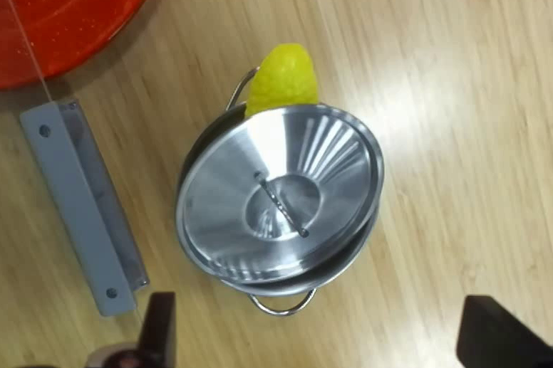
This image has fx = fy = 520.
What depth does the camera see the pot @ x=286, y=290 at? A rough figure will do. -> around 32 cm
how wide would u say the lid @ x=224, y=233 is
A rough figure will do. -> around 12 cm
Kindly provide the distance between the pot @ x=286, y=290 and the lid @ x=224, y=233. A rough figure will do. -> around 6 cm
